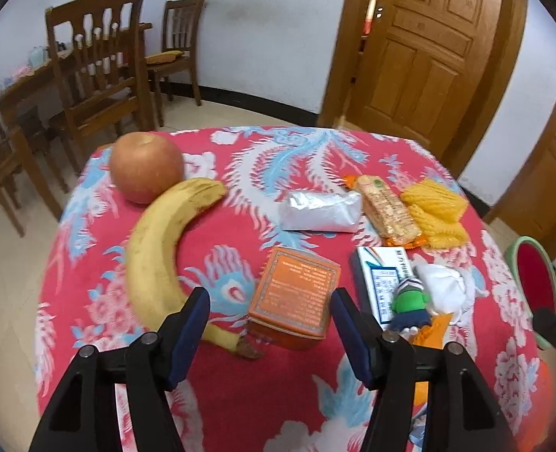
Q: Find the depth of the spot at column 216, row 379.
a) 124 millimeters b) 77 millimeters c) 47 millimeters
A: a
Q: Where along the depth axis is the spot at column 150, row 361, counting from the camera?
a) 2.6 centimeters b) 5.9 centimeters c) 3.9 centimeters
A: b
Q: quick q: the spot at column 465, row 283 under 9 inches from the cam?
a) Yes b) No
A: a
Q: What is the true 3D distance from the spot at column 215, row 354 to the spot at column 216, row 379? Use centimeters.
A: 1.7 centimeters
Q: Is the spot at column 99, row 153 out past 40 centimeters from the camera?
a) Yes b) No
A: b
